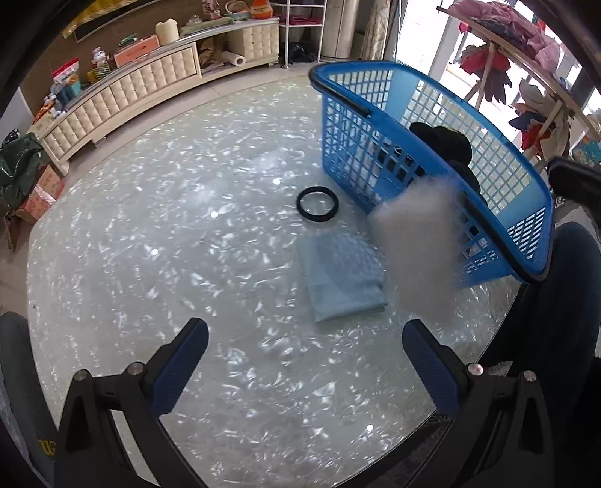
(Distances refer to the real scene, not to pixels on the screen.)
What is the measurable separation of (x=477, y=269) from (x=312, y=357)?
158mm

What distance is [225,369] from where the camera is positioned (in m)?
0.179

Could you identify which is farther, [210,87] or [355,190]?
[210,87]

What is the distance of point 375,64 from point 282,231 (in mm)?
228

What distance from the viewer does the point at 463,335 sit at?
0.200 m

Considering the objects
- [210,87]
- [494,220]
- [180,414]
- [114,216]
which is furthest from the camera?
[210,87]

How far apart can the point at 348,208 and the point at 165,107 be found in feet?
4.699

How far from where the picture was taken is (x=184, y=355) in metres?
0.078

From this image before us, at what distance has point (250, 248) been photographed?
0.229m

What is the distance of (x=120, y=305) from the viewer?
19.0cm

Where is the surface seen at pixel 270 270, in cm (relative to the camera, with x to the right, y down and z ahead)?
(-3.2, 1.8, 22.0)

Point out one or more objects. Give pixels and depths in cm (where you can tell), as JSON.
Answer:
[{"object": "black ring", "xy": [317, 205]}, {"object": "pearl-flecked glass table", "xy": [158, 210]}, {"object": "folded pale blue cloth", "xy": [342, 276], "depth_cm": 21.7}]

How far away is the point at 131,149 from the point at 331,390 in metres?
0.456

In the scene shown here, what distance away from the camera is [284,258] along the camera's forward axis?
0.743ft

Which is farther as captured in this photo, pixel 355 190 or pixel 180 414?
pixel 355 190

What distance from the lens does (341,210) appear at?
254 millimetres

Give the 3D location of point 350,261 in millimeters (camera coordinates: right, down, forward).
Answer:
(47, 9, 227)

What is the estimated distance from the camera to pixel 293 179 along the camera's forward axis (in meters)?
0.268
